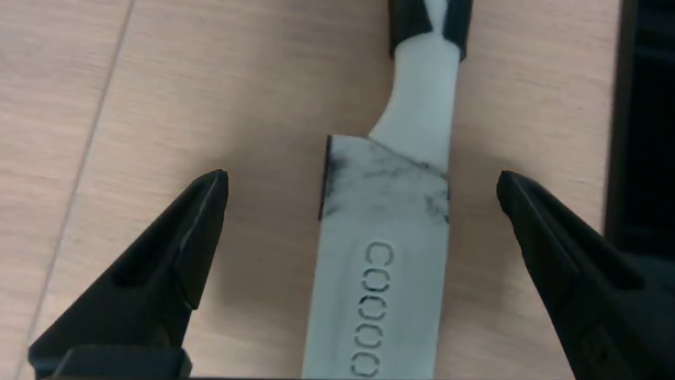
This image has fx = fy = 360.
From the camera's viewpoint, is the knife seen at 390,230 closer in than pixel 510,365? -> yes
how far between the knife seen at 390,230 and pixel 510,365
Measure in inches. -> about 3.0 in
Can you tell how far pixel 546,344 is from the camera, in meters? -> about 0.131 m
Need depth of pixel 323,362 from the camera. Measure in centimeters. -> about 10.2 cm
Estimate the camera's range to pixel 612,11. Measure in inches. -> about 5.6 in
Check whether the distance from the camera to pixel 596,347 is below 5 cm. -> no
